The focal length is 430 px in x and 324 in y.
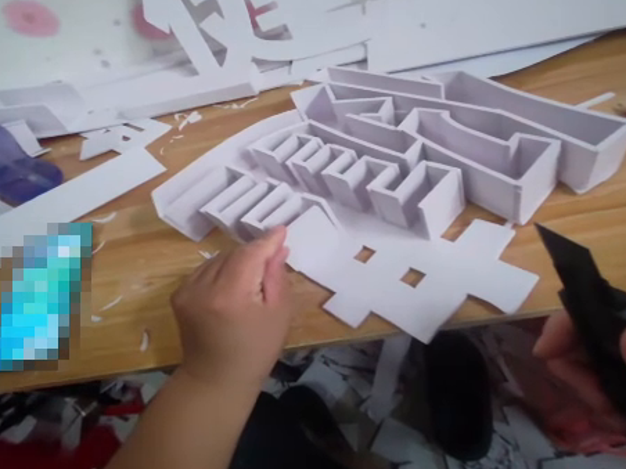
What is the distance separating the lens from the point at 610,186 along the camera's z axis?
0.32m

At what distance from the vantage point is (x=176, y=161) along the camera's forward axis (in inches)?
19.09

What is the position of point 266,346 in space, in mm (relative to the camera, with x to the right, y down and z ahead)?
(-28, 84, 278)

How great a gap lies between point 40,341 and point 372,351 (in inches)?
30.26

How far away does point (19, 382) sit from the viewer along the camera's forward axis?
1.191 feet

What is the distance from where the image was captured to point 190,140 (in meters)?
0.51

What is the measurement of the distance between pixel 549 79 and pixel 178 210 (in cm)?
37.7

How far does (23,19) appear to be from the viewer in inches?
21.91

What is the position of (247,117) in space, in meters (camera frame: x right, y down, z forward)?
(-0.083, -0.195, 0.510)

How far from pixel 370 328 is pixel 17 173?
0.44 metres

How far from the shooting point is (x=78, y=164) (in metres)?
0.57

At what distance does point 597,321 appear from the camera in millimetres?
173

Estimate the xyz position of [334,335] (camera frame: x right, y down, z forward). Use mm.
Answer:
(13, 84, 312)

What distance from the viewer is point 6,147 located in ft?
1.50

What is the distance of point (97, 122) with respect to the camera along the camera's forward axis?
583 mm

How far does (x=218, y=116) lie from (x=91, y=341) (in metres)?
0.35
